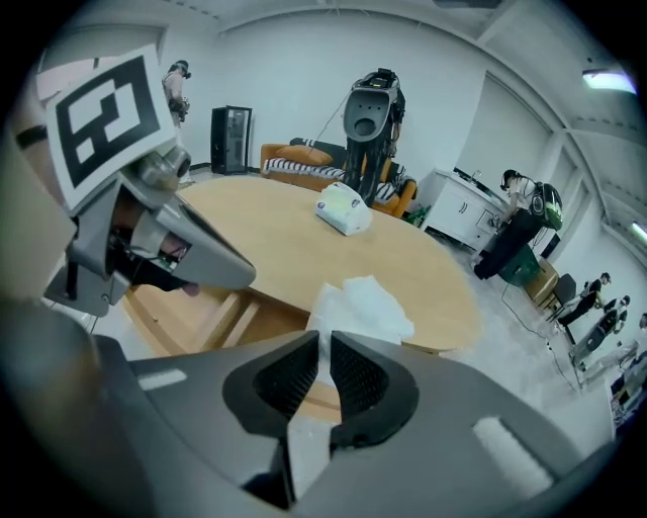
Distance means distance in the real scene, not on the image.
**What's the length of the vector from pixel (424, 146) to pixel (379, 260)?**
2078 mm

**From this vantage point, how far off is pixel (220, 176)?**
1921 mm

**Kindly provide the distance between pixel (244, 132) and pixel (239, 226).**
2590 mm

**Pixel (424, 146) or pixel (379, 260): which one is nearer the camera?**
pixel (379, 260)

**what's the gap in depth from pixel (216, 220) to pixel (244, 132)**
1466 mm

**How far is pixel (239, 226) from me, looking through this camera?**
318 mm

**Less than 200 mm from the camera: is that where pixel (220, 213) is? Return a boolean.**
false

